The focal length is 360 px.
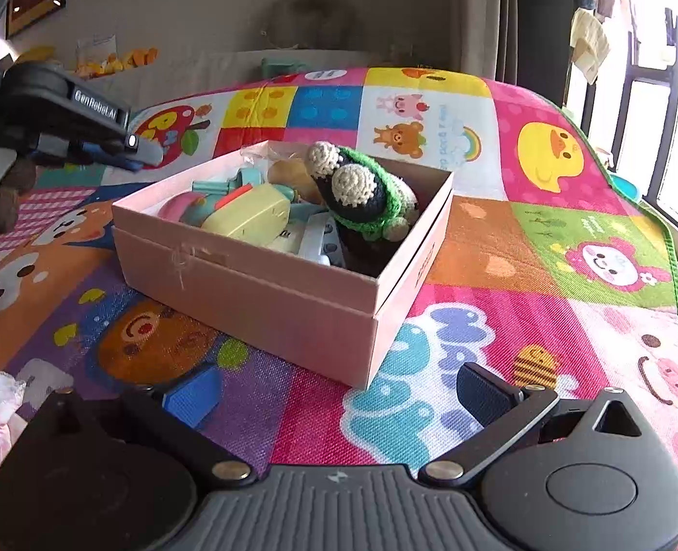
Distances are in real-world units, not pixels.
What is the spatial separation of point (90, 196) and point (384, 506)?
0.561 m

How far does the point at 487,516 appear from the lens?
0.146 feet

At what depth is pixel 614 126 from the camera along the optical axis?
2195mm

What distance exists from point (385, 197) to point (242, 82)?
1102 millimetres

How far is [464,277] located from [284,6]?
4.170ft

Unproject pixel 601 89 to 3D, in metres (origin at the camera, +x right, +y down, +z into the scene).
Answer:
(2.234, -1.588, 2.165)

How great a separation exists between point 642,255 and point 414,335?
32.3cm

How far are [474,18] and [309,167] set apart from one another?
2.643ft

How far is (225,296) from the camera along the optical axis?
0.189 m

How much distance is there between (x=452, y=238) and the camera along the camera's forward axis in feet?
1.079

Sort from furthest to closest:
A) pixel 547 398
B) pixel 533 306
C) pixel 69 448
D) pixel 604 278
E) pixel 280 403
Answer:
pixel 604 278 > pixel 533 306 > pixel 280 403 > pixel 547 398 > pixel 69 448

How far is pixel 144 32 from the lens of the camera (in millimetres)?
1179

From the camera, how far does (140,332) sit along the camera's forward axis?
0.206 meters

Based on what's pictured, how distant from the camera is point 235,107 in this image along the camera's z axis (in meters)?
0.484

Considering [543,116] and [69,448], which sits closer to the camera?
[69,448]

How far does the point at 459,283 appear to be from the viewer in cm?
26.6

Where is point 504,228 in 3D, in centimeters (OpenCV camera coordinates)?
(17.7, -5.1, 35.5)

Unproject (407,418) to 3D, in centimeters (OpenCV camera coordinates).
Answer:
(3.4, 7.1, 16.7)

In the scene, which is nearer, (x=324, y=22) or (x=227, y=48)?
(x=324, y=22)

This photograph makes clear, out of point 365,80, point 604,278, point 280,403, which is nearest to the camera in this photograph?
point 280,403

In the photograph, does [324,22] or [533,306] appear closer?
[533,306]

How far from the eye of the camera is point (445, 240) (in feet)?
1.061

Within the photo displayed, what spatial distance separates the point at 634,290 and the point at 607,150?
10.216 ft
